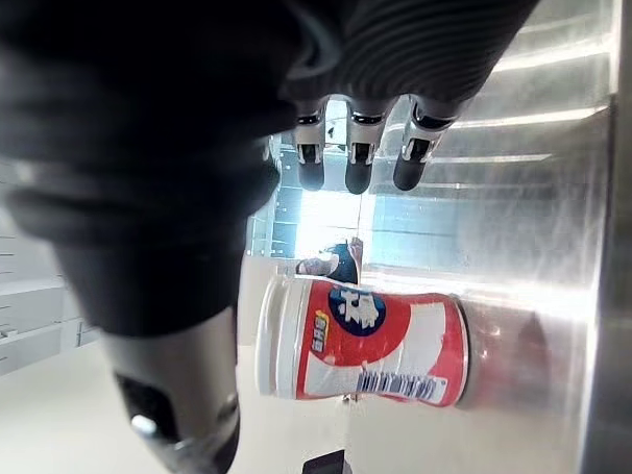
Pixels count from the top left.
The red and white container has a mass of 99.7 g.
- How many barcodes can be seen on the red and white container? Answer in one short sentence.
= There is one barcode on the container.
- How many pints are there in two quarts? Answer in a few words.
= Four pints
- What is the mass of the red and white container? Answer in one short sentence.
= The container has a mass of 99.7 g.
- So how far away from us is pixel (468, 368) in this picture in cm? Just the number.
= 16.3
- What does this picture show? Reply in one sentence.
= A dark robotic hand with metallic finger joints is near a red and white container with a white lid, beside a shiny metal surface, with a person in the background.
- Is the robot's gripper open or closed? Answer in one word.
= Open
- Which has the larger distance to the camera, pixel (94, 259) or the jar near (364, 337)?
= jar near (364, 337)
